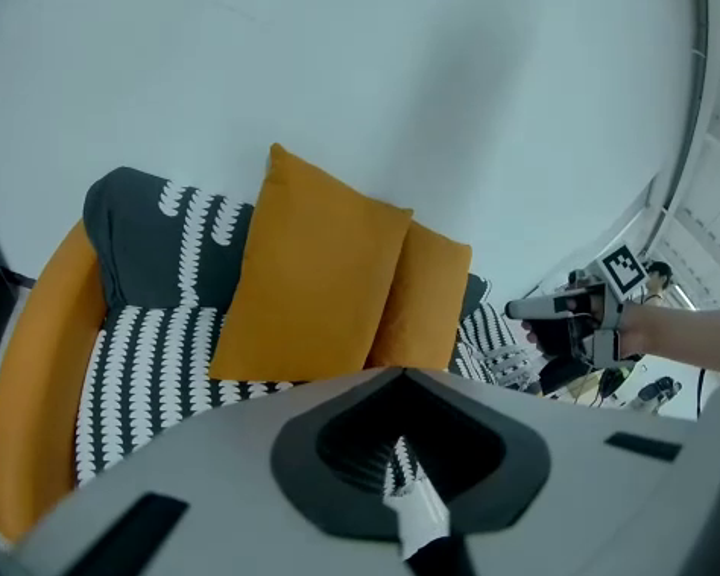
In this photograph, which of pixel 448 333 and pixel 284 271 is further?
pixel 448 333

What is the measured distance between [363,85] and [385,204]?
10.53 inches

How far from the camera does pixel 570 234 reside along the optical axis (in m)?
1.05

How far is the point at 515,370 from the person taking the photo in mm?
926

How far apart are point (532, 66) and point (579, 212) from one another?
0.99 metres

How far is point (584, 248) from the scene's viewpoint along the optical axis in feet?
4.24

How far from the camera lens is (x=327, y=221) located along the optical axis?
0.44 m

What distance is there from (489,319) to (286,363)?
101.8cm

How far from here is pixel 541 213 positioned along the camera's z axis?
0.81m

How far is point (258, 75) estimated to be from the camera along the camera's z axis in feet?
1.00

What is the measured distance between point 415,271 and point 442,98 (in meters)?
0.46

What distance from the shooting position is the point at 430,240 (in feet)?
2.12

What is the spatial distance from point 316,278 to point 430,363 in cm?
51.3

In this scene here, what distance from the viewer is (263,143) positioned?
1.351 feet

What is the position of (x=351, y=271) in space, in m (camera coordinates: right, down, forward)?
(-0.018, -0.035, 0.486)

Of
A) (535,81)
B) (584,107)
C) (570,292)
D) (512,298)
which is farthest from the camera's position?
(512,298)

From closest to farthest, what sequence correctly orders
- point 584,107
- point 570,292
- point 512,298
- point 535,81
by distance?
point 570,292 → point 535,81 → point 584,107 → point 512,298

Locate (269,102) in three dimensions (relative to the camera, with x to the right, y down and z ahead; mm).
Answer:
(-187, -344, 350)

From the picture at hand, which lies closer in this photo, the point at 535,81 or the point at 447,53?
the point at 447,53

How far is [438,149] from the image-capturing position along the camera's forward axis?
0.50 meters

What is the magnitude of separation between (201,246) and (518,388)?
1305 millimetres

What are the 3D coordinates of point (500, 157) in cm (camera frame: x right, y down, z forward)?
(42.3, -40.0, 54.8)

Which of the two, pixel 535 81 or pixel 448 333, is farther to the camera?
pixel 448 333
